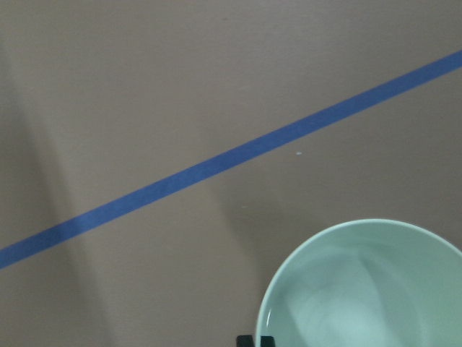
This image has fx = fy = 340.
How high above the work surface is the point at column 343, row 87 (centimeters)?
0.0 centimetres

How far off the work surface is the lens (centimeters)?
19.2 centimetres

